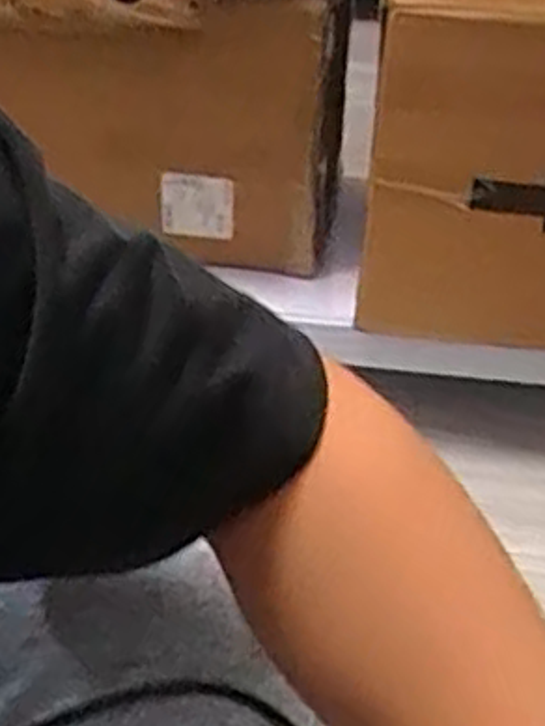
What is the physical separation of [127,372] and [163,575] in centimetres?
14.9

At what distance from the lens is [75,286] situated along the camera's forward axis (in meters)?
0.274

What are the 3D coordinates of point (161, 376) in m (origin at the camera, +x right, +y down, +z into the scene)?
(-0.030, 0.003, 0.288)

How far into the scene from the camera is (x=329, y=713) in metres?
0.327

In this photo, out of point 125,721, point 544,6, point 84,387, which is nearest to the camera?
point 84,387

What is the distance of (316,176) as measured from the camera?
3.733 feet

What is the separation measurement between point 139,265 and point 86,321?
0.024m

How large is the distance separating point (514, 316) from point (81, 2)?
0.523 m

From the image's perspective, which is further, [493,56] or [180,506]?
[493,56]

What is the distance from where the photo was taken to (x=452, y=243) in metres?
1.065

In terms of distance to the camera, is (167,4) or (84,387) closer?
(84,387)

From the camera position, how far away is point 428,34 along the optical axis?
1009mm

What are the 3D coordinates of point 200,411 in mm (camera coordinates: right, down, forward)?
(-20, 13, 296)

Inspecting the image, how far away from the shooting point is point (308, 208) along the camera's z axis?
3.778 feet

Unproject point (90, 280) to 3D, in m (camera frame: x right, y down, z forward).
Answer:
(-0.048, -0.022, 0.276)

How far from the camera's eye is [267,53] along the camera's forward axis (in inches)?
42.62

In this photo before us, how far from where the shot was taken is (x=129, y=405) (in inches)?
11.28

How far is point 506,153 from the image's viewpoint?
101.2cm

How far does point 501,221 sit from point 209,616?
68.4 cm

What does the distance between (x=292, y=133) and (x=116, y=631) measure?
0.805 m

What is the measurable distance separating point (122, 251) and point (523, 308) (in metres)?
0.828

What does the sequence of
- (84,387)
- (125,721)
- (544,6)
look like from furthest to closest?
(544,6) → (125,721) → (84,387)

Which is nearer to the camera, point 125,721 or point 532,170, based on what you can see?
point 125,721
